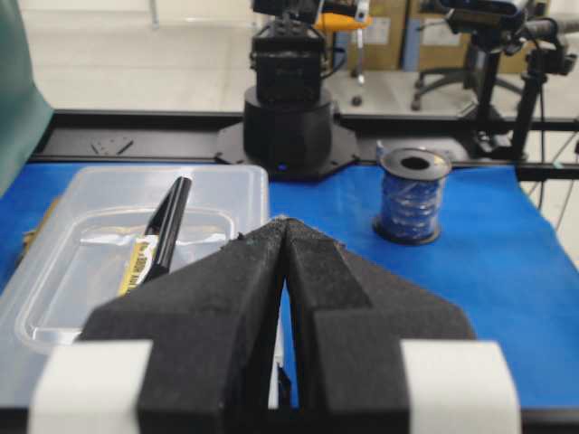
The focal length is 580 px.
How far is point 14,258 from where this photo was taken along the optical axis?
0.616 meters

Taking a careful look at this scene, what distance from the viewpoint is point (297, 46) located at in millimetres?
727

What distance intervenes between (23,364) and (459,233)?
24.45 inches

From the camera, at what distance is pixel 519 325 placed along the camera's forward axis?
0.094 m

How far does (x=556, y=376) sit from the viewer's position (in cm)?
8.8

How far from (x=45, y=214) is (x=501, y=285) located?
0.658 m

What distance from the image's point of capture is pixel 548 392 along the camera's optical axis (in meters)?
0.088

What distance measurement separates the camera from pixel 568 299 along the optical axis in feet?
0.325

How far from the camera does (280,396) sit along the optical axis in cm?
44.5

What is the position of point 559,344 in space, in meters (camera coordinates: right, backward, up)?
(0.043, -0.088, -0.020)

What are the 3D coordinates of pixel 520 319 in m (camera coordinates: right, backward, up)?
(0.039, -0.093, -0.017)

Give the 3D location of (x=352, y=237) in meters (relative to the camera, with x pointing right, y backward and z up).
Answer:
(0.082, -0.649, -0.027)

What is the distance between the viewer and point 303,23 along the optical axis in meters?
0.742

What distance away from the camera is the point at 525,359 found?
0.092 metres
